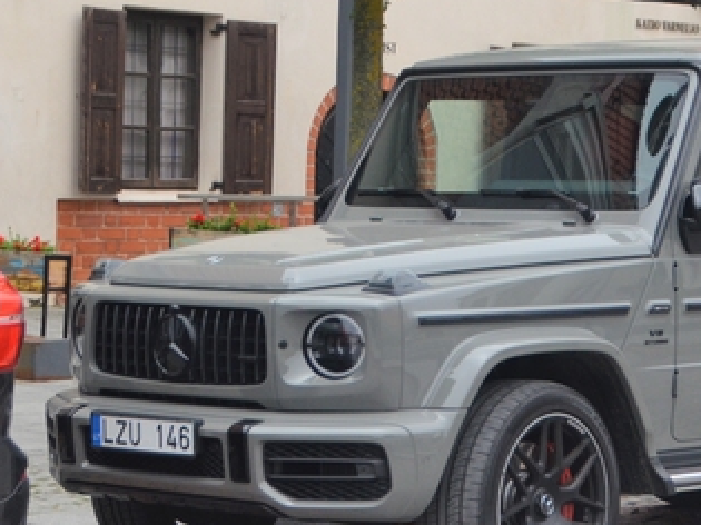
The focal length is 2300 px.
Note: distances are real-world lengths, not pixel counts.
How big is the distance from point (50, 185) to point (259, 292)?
11.9 metres

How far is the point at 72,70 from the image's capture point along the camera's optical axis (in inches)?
743

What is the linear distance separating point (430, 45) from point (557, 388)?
580 inches

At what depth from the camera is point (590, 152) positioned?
8.06 m

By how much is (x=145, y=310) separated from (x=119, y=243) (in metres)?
11.9

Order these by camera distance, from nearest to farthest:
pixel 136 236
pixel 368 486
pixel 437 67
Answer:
pixel 368 486 → pixel 437 67 → pixel 136 236

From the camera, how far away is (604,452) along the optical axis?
24.3 feet

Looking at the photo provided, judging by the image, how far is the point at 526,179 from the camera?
8118mm

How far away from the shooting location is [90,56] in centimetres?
1875

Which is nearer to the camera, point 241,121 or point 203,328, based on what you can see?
point 203,328

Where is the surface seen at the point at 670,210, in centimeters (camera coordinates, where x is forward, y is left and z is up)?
(779, -109, 18)

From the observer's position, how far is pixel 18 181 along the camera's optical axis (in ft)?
61.0

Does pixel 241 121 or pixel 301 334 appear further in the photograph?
pixel 241 121

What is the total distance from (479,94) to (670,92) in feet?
2.69

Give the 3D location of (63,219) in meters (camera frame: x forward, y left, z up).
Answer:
(18.93, 2.33, 0.35)

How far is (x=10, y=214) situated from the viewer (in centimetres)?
1851

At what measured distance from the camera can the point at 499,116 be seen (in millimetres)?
8380

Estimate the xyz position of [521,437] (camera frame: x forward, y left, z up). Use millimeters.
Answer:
(7126, -531, -542)

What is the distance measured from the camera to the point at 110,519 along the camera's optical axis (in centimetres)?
809

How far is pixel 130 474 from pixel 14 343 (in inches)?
52.8

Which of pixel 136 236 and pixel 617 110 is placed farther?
pixel 136 236

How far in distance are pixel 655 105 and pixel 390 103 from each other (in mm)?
1273

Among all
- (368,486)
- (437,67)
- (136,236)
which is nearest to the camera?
(368,486)
